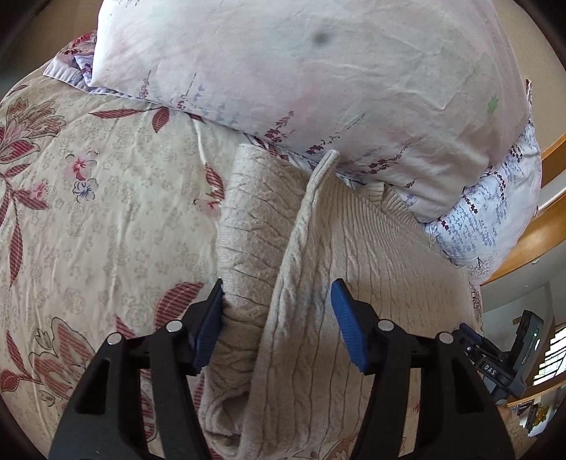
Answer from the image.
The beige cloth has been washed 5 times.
Prompt: camera to the floral bedspread near (99, 213) distance pls
Response: 3.8 inches

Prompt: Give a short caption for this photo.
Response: Gripper over beige cloth on a bed

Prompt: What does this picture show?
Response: Dark gripper fingers with blue parts reach toward a crumpled beige cloth on a floral bedspread, with pale patterned pillows behind it.

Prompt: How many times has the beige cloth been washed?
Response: The beige cloth has been washed 5 times.

Prompt: How far is the point near (248, 233) from where the picture was taken?
Response: 4.7 inches

